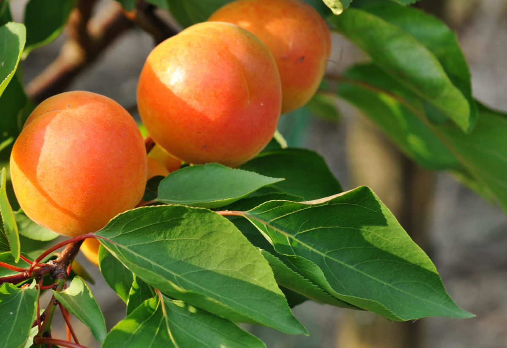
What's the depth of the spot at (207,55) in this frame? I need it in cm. 27.9 centimeters
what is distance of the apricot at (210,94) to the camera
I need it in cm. 27.8 centimeters
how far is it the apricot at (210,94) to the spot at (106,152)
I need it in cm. 4.2 centimeters
